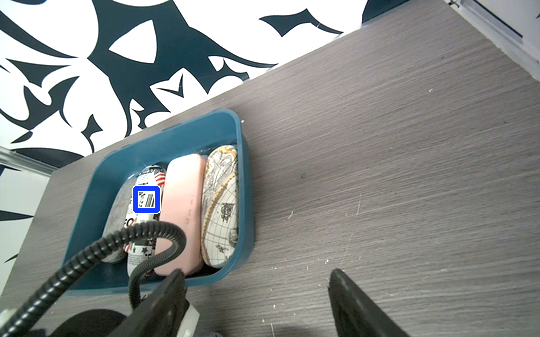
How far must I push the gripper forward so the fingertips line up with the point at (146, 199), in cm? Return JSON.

{"answer_cm": 18.6}

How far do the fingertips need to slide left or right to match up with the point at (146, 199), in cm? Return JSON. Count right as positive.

{"right_cm": -18.3}

